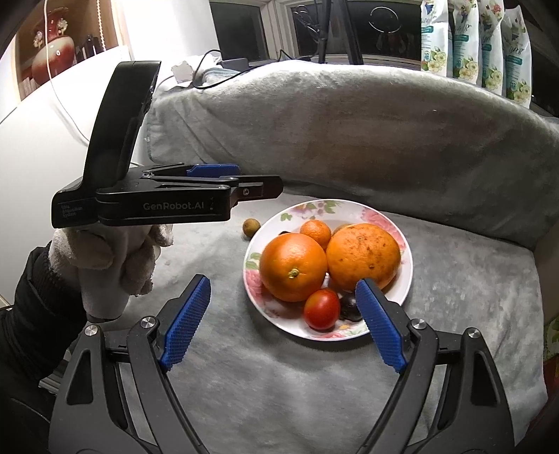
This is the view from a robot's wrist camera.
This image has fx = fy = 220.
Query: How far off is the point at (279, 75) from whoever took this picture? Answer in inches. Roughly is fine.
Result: 9 in
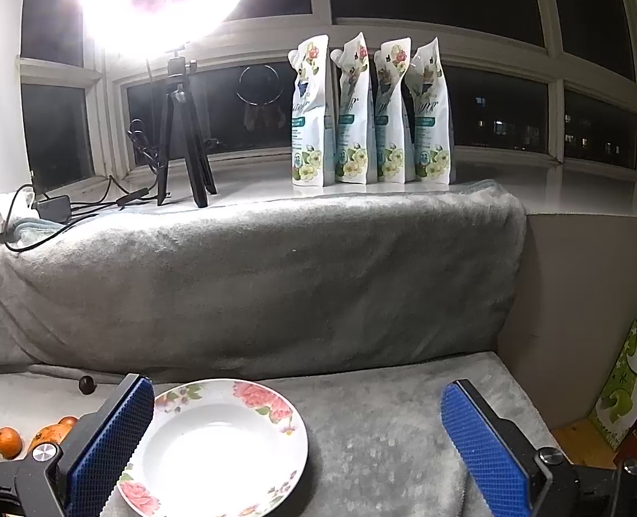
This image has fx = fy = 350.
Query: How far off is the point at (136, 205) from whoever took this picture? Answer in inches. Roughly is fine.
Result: 18 in
